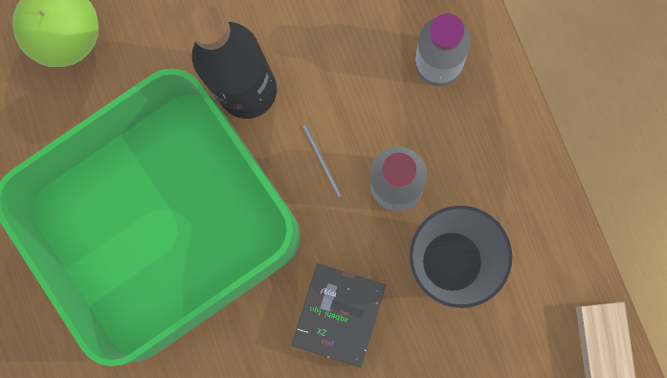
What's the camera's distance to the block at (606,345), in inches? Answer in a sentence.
The block at (606,345) sits 36.4 in from the camera.
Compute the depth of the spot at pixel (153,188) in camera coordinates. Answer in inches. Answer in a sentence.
The spot at pixel (153,188) has a depth from the camera of 38.8 in.
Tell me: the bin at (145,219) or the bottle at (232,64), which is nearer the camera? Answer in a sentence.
Of the bottle at (232,64) and the bin at (145,219), the one nearer the lens is the bottle.
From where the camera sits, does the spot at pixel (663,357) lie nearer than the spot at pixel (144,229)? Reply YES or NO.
NO
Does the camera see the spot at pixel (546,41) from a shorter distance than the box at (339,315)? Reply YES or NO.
NO
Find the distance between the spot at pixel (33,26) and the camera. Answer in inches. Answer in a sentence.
The camera depth at the spot at pixel (33,26) is 36.9 in.
